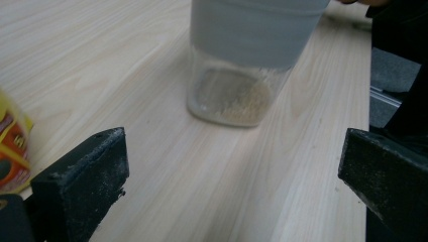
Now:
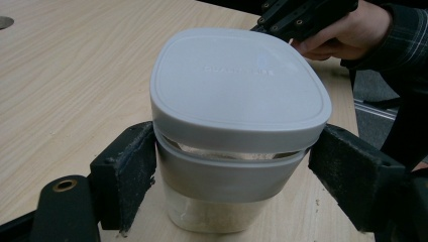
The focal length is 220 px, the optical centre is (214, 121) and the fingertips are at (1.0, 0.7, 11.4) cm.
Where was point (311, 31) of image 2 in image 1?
out of view
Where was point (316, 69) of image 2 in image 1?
[338, 18]
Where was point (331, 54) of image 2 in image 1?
[356, 2]
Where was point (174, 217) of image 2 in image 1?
[191, 104]
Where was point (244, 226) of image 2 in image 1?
[255, 120]
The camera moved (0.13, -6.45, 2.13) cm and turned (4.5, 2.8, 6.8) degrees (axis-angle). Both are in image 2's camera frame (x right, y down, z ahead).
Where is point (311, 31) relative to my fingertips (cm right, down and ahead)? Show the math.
Same point in image 1: out of view, so can't triangulate
Depth by eye ≈ 22.6 cm
Right of the camera = (x − centre x) × depth ÷ focal length = (311 − 214) × 22.6 ÷ 220 = 10.0 cm
Down from the camera = (y − centre y) × depth ÷ focal length = (31 − 121) × 22.6 ÷ 220 = -9.2 cm
From the fingertips = (right, down, depth) − fingertips = (10.0, -9.2, 22.6) − (1.0, 0.7, 11.4) = (9.0, -9.9, 11.2) cm
Between the fingers? no
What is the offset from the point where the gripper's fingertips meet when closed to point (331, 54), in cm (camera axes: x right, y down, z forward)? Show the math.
Same point in image 1: (356, 2)
Lens distortion: small
Corrected for the turn = (356, 2) rotated by (-4.5, -2.8, -6.8) degrees = (323, 12)
Parallax in y = 12 − 54 = -42 px
Pixels from centre = 12 − 121 = -109 px
Depth = (focal length × move down − pixels from centre × move ahead) ÷ parallax = (220 × (-6.45) − (-109) × 2.13) ÷ (-42) = (-1419 − (-232.17)) ÷ (-42) = -1186.83 ÷ (-42) = 28.3 cm
Right of the camera ≈ 15.3 cm
Down from the camera ≈ -8.6 cm
From the fingertips = (right, down, depth) − fingertips = (15.3, -8.6, 28.3) − (1.0, 0.7, 11.4) = (14.3, -9.3, 16.9) cm
Between the fingers? no
